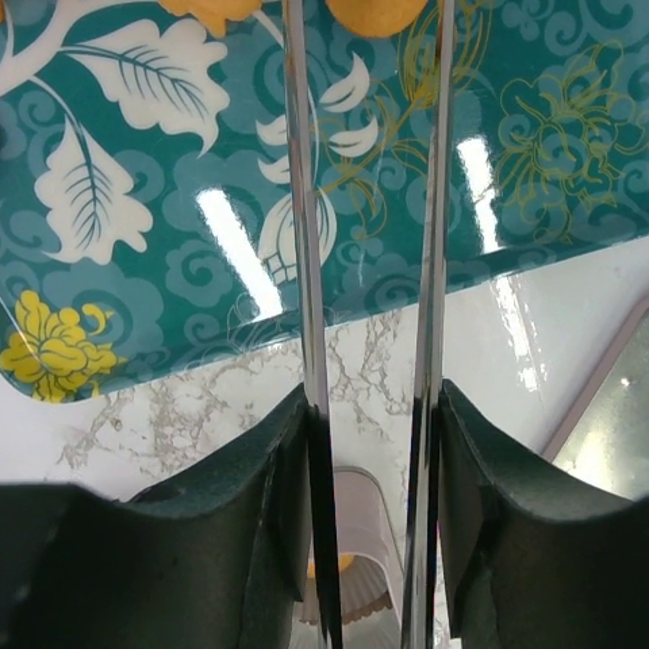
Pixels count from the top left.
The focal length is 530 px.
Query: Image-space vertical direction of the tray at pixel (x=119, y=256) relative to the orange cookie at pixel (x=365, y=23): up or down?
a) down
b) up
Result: a) down
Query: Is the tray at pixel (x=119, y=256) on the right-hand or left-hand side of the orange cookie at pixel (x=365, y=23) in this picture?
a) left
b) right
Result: a) left
